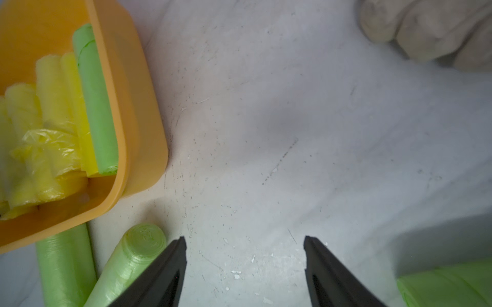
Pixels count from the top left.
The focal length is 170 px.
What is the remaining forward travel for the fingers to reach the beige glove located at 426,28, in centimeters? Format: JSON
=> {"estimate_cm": 8.6}
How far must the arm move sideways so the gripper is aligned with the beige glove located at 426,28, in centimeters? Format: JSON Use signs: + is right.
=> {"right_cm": 13.1}
